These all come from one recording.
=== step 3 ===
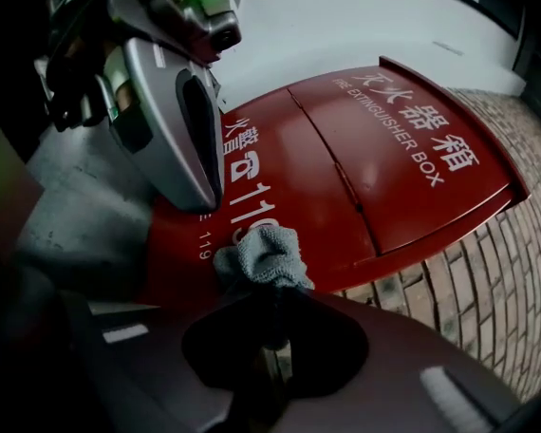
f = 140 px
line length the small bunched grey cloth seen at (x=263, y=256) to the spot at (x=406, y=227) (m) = 0.12
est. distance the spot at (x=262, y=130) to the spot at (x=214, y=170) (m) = 0.13
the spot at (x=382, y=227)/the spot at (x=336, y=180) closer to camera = spot at (x=382, y=227)
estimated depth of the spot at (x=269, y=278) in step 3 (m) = 0.10
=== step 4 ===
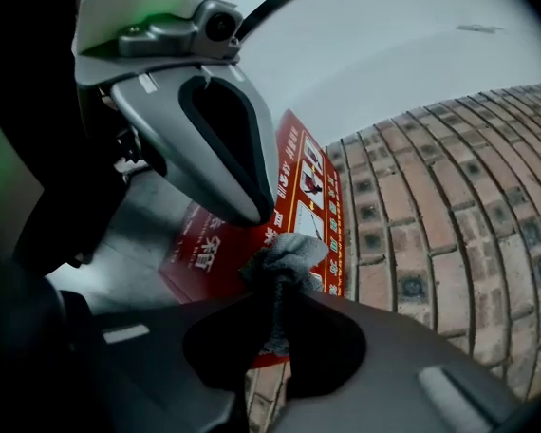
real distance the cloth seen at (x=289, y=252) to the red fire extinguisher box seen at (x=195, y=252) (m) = 0.18
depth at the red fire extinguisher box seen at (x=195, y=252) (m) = 0.23
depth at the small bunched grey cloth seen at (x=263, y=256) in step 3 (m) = 0.12
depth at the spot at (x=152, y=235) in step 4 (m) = 0.49
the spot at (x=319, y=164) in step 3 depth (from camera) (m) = 0.13
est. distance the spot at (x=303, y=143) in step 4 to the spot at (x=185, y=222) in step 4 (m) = 0.44
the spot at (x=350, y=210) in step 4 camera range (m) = 0.29
